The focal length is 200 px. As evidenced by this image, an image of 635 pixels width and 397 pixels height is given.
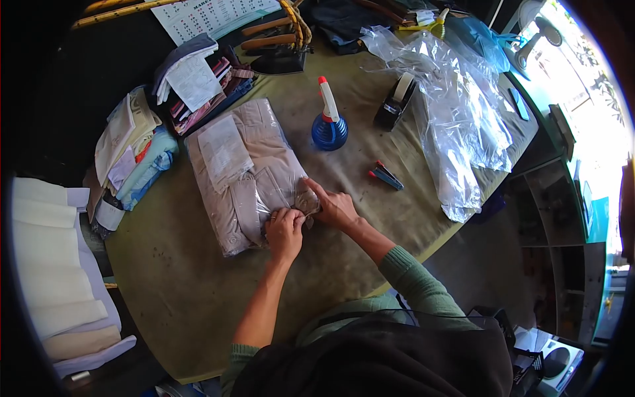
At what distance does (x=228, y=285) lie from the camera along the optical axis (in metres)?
0.453

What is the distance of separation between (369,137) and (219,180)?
0.381 m

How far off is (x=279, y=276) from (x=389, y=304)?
0.271 meters

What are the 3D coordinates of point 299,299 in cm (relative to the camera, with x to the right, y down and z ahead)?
(-5.9, 20.8, 44.6)

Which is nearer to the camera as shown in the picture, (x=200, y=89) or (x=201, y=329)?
(x=200, y=89)

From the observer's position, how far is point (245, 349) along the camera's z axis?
0.252 m

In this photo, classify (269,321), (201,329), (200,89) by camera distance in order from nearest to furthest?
(269,321) → (200,89) → (201,329)

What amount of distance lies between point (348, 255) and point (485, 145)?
517 mm

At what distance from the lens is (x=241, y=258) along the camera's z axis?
468 mm

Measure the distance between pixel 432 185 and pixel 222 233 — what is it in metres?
0.523

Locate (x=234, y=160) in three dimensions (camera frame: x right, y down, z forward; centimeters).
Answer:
(-20.3, -11.3, 41.5)

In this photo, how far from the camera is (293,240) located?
15.55 inches

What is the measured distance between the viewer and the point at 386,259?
0.363 m

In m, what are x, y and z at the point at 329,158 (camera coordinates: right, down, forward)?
(0.011, -0.129, 0.493)

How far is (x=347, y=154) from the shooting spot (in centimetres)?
49.7

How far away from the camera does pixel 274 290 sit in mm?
340

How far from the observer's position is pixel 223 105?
495mm

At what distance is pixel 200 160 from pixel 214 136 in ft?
0.226

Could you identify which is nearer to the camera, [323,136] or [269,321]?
[269,321]

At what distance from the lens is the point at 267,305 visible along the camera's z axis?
0.320 metres

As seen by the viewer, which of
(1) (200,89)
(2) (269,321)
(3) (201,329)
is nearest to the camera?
(2) (269,321)

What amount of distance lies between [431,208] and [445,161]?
0.455ft
